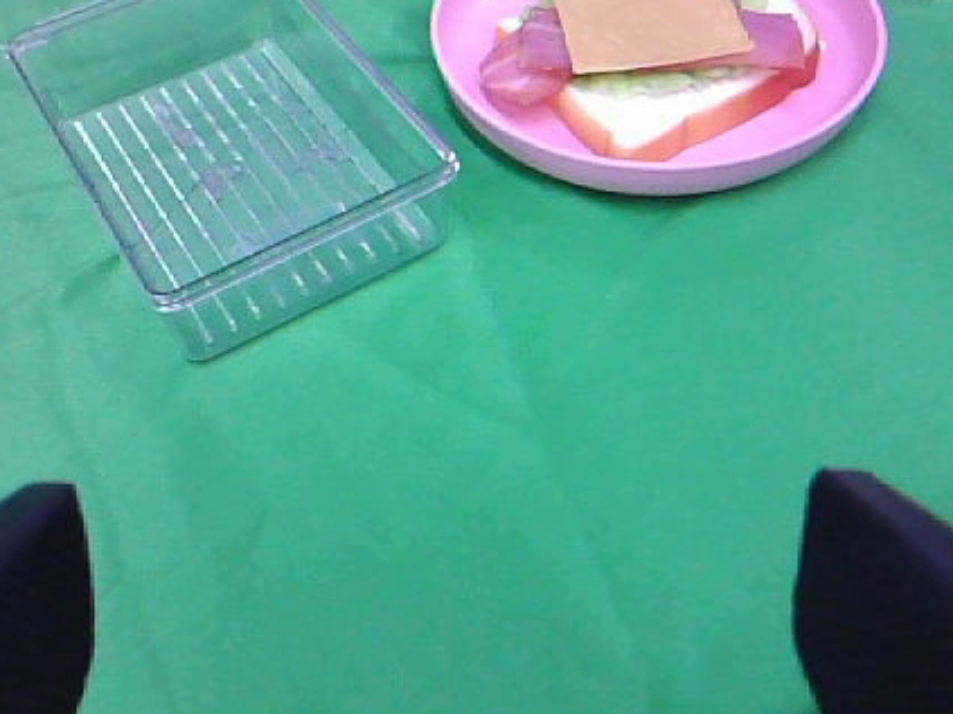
How far should the hand move laterally to line up with the cheese slice near 656,7?
=> 10.8 centimetres right
Ignoring left-right and up-down, how far ahead of the fingers along the tool axis is the cheese slice near 656,7?
=> 42.9 centimetres
